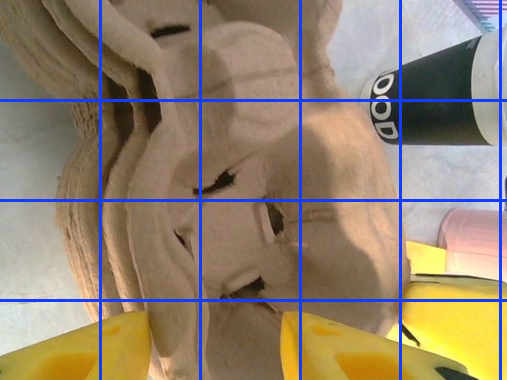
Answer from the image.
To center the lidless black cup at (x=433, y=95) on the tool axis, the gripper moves six inches to the right and one inch up.
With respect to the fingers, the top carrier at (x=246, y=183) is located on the right.
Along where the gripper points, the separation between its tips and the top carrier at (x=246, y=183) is two inches.
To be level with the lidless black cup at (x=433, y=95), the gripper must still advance eight inches.
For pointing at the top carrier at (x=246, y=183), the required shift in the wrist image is up.
